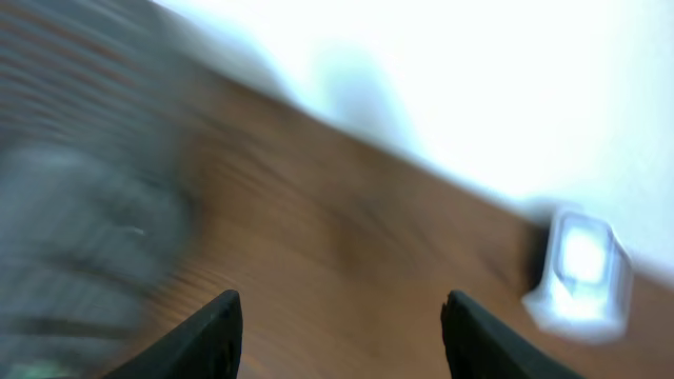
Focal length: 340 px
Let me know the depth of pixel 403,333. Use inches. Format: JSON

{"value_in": 16.1}

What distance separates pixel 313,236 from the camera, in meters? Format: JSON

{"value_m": 0.438}

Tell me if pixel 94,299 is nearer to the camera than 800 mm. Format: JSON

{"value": true}

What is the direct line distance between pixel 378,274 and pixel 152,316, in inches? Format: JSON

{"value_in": 10.3}

